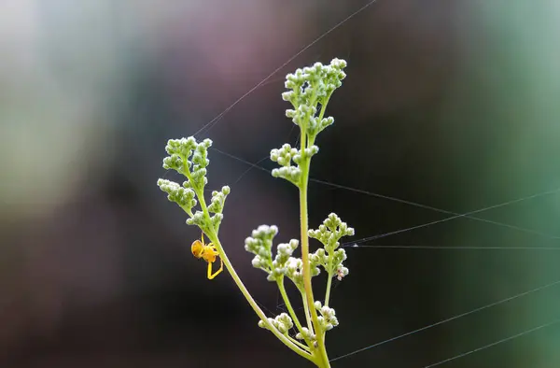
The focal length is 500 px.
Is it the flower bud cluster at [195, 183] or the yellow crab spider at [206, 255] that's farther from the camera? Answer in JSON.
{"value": "yellow crab spider"}

